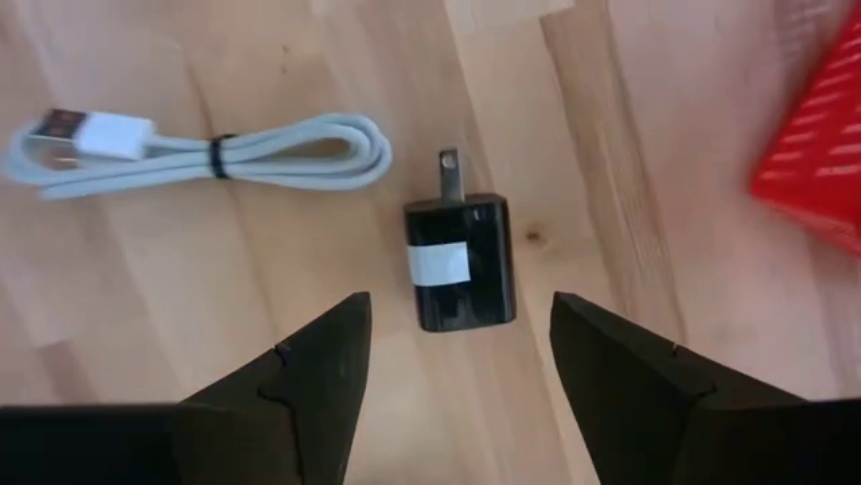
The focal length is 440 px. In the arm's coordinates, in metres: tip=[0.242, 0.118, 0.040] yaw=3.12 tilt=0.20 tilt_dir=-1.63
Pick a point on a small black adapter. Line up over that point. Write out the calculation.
Small black adapter: at (462, 263)
Where the gripper would land: (459, 279)
Offset right in the image ≈ 0.001 m
Offset up in the image ≈ 0.005 m
Image right, in the arm's axes = (cos(yaw), sin(yaw)) = (cos(3.12), sin(3.12)) = (-1.000, 0.022)
Image up, in the arm's axes = (-sin(yaw), cos(yaw)) = (-0.022, -1.000)
Move = offset right * image right + offset up * image up = 0.001 * (-1.000, 0.022) + 0.005 * (-0.022, -1.000) = (-0.001, -0.005) m
New position = tip + move = (0.242, 0.118) + (-0.001, -0.005) = (0.241, 0.113) m
Length of the move = sqrt((-0.001)^2 + (-0.005)^2) = 0.005 m
Lined up already (within 0.02 m)? 0.005 < 0.02, so yes
